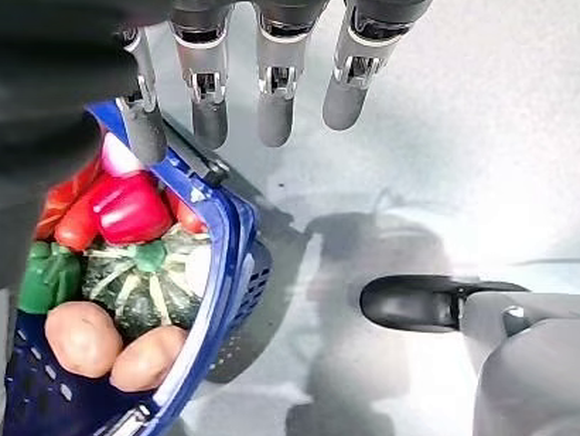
1. Point column 78, row 261 closer than 0.2 m to the lens?
No
2. Estimate the distance from the camera to point column 269, row 51. Round it. Reply in plain English.
0.16 m.
3. Could you tell me how far apart point column 269, row 51 and point column 408, row 193 really are? Round it. Reply in plain English.
Around 0.53 m, point to point.
4. What's the depth of point column 408, row 193 in this frame? Round it. Reply in plain English.
0.66 m, roughly.
5. How far into the scene is point column 382, row 269, counting from the camera? Round it. Reply in plain English.
Around 0.66 m.
6. how about point column 379, row 218, is it farther than 2 m from the camera
No
